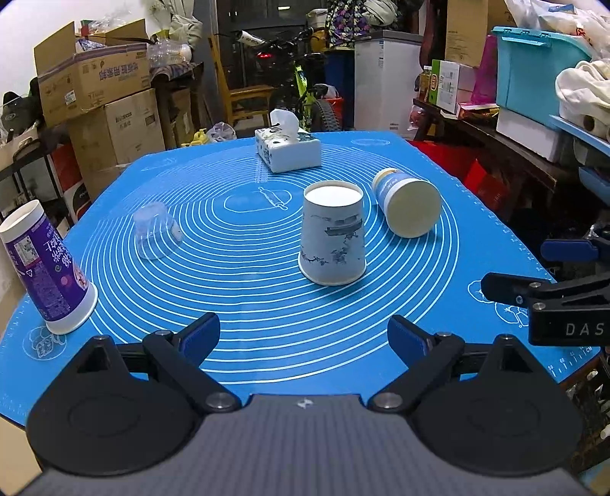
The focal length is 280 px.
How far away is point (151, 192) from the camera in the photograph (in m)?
0.445

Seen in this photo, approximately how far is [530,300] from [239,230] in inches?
11.88

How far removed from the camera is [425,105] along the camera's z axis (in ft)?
3.599

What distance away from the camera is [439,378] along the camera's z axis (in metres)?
0.068

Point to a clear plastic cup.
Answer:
(154, 230)

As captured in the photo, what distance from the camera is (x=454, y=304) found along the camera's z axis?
9.03 inches

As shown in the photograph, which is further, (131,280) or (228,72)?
(228,72)

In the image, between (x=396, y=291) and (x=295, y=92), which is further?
(x=295, y=92)

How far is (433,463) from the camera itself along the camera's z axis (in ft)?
0.123

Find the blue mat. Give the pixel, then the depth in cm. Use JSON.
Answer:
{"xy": [243, 305], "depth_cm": 24.1}

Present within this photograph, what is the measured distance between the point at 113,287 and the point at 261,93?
2.040 meters

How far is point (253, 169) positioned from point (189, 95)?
4.888 feet

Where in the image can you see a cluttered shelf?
(533, 95)

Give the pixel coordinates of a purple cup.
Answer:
(44, 267)

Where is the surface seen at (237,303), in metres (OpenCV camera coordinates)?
(-0.060, 0.047, 0.244)

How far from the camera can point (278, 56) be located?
1339 mm

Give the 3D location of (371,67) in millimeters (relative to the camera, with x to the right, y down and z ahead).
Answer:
(388, -1067, 1394)

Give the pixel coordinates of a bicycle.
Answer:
(300, 88)

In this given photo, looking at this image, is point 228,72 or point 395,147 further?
point 228,72

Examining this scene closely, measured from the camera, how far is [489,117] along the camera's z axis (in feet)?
2.466

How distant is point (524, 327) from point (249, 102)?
8.905ft

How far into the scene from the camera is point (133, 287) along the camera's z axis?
259 millimetres

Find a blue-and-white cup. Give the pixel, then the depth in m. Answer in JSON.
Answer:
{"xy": [406, 202], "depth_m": 0.285}
